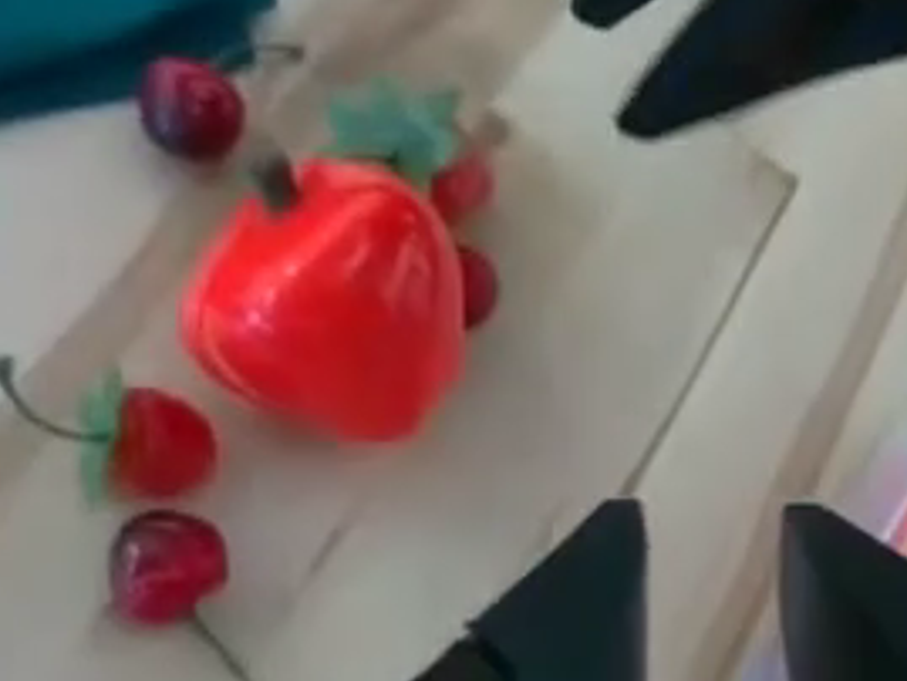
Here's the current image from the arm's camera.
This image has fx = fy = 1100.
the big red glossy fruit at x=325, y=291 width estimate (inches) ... 2.2
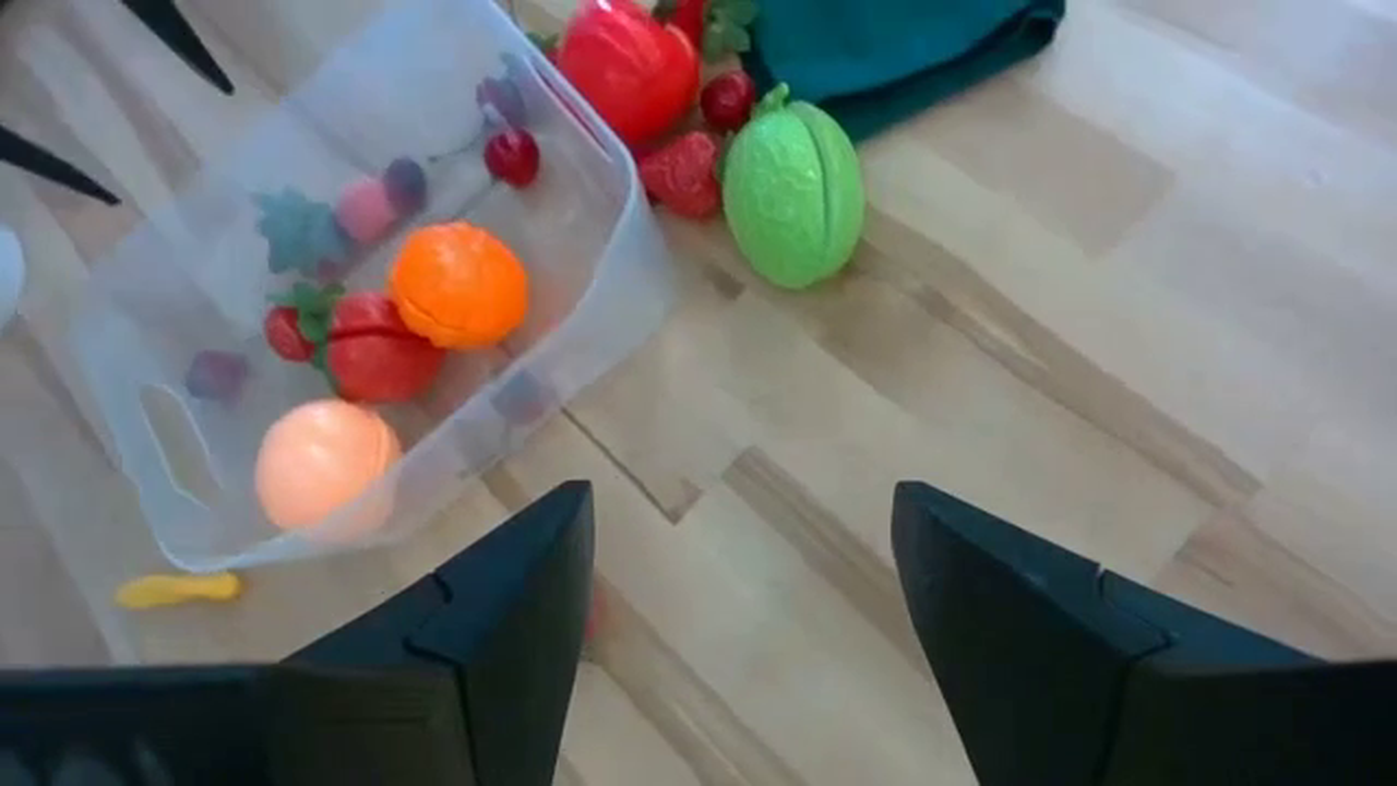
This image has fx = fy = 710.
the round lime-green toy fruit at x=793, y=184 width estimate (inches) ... 2.3
